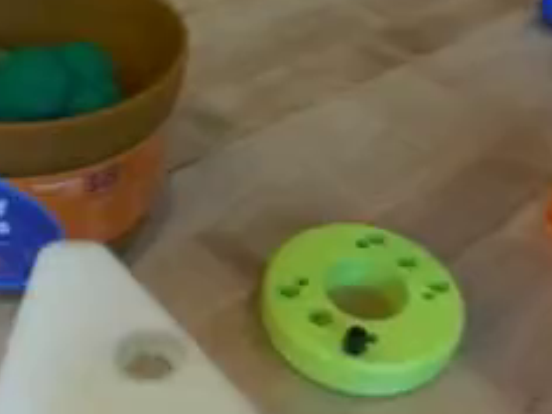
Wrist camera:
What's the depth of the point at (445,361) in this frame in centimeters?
roughly 37.1 centimeters
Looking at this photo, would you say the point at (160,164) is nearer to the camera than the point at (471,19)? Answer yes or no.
yes
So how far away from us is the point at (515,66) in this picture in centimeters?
roughly 60.3 centimeters
